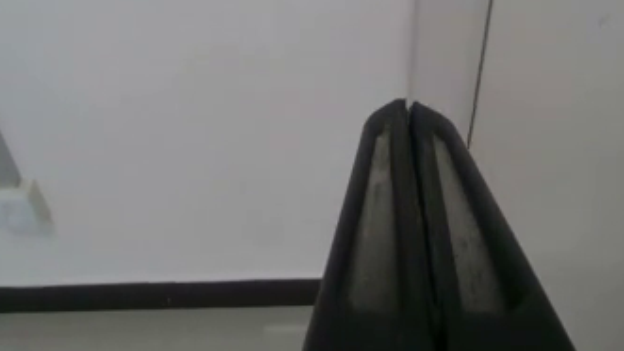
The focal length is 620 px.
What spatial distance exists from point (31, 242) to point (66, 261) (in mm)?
59

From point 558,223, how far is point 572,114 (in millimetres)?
127

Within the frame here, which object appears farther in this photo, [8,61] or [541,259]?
[8,61]

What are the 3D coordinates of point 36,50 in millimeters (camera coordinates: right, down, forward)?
(-317, -146, 736)

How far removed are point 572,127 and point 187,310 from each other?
0.760 meters

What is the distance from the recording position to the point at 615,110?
45.2 centimetres

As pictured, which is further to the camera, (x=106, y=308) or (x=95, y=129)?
(x=106, y=308)

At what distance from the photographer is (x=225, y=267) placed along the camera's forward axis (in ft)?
3.259

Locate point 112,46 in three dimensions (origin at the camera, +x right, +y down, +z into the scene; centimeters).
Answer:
(-23.1, -15.0, 73.1)

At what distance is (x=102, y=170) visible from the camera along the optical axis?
860 millimetres

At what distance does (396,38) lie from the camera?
2.345ft

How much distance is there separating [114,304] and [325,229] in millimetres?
389

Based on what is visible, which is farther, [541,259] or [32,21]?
[32,21]

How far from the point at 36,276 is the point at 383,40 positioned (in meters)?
0.668

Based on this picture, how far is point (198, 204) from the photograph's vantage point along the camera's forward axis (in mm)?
900

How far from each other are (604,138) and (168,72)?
500 millimetres

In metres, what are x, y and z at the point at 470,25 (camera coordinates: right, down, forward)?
(0.107, -0.101, 0.407)

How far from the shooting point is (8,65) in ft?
2.463

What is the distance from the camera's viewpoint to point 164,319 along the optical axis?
3.426 ft

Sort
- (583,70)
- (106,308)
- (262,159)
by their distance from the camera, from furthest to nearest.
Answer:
(106,308), (262,159), (583,70)

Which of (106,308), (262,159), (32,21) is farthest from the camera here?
(106,308)

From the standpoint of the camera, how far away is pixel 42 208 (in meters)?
0.901

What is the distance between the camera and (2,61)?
0.749 metres
